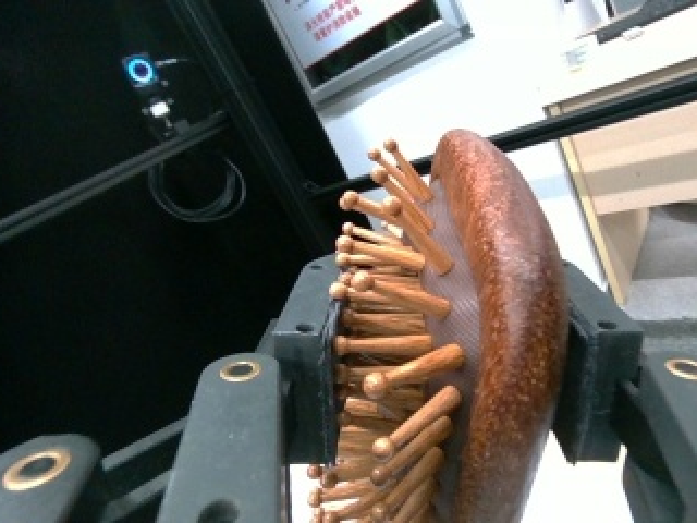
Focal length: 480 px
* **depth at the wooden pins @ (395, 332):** 9 centimetres
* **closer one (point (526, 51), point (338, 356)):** point (338, 356)
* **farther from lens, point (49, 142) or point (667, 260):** point (667, 260)
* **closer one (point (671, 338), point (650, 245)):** point (671, 338)
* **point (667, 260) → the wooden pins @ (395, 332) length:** 174 centimetres
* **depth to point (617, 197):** 124 centimetres
